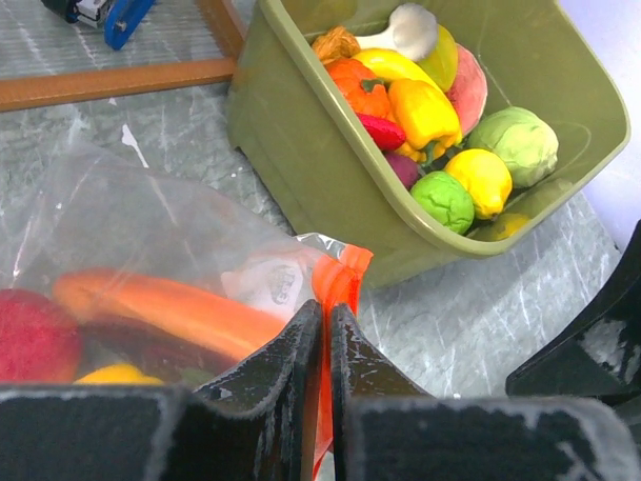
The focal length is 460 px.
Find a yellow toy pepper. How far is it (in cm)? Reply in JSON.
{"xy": [425, 115], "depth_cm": 44.7}
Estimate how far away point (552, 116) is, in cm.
54.1
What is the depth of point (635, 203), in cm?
71.1
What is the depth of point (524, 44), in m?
0.533
